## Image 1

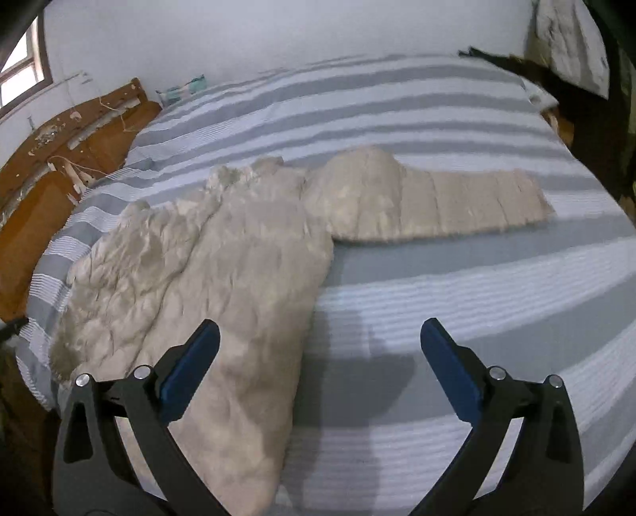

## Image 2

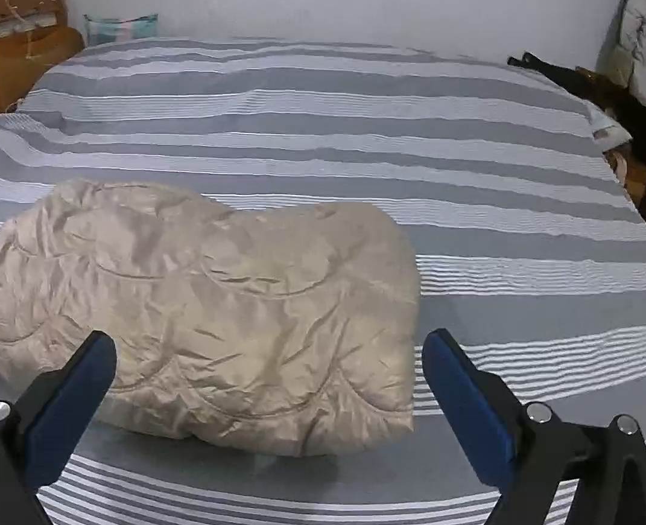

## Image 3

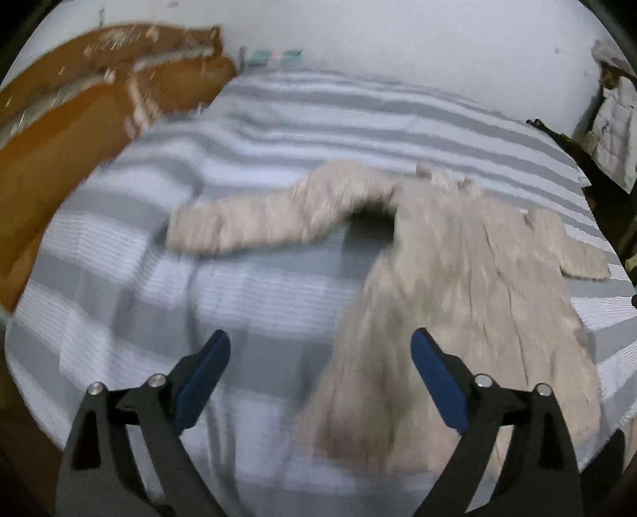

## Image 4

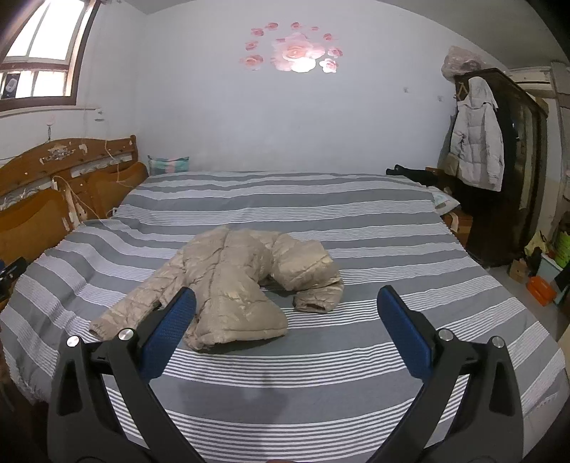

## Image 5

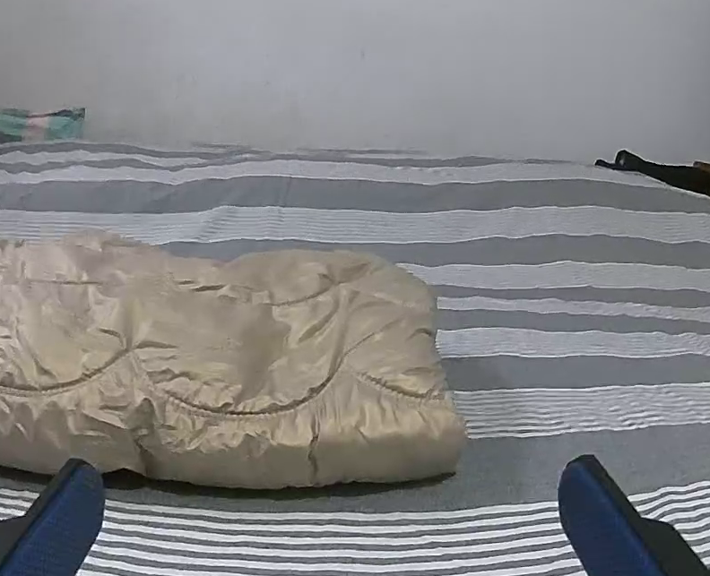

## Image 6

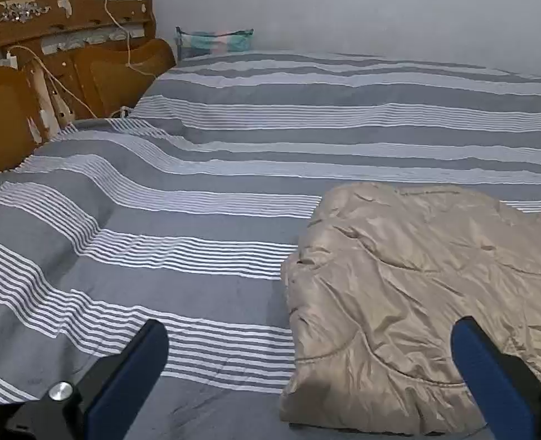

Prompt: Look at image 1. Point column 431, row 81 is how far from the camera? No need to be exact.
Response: 70 cm.

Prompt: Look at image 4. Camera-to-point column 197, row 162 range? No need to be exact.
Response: 176 cm.

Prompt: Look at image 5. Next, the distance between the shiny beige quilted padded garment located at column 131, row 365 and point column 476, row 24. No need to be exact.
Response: 171 cm.

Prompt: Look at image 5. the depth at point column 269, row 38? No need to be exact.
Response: 164 cm.

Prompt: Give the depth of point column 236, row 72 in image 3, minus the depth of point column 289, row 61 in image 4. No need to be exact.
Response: -21 cm.

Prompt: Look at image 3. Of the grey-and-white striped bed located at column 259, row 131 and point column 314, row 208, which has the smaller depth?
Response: Point column 314, row 208.

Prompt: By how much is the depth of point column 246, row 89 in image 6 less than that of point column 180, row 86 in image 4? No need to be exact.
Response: 34 cm.

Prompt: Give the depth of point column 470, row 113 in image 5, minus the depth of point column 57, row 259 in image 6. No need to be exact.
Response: 125 cm.

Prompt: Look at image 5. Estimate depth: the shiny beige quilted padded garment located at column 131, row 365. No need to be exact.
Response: 28 cm.

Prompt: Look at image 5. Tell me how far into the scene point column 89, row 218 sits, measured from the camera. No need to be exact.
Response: 103 cm.

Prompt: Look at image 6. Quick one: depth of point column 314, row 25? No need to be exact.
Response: 149 cm.

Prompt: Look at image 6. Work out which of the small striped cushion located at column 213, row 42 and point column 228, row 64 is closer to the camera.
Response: Point column 228, row 64.

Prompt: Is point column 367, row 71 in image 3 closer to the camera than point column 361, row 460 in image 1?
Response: Nope.

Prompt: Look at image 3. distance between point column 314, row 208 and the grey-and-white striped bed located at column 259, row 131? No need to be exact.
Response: 63 cm.

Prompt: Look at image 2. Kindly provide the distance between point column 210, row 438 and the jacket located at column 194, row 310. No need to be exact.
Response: 9 cm.

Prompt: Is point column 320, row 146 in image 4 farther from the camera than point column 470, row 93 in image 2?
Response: Yep.

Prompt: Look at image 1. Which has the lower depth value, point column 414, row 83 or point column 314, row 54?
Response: Point column 414, row 83.

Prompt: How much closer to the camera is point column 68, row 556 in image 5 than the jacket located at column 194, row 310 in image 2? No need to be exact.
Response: 17 cm.

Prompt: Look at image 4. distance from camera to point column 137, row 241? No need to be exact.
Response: 96 cm.

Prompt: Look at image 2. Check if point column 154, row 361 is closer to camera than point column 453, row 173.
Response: Yep.

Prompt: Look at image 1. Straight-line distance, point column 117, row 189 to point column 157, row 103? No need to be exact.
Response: 103 cm.

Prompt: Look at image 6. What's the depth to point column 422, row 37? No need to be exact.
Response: 143 cm.

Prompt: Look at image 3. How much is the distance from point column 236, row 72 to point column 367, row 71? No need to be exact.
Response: 83 cm.

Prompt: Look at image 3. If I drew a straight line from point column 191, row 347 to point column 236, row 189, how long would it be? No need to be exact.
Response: 39 cm.

